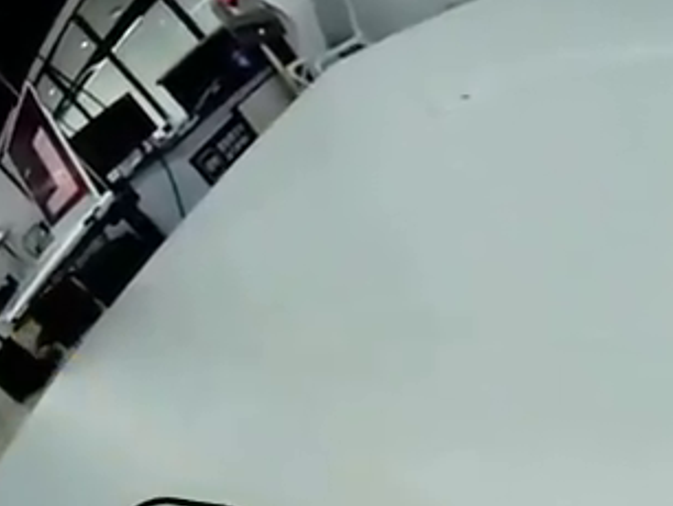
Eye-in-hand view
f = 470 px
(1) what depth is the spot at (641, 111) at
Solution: 27.2cm
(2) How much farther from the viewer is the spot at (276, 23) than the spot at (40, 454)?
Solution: 189.5cm
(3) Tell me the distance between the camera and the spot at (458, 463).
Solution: 16.5cm
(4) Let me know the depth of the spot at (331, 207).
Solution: 42.4cm
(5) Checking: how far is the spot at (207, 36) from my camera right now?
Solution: 297.5cm
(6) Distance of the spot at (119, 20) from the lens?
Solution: 333.4cm
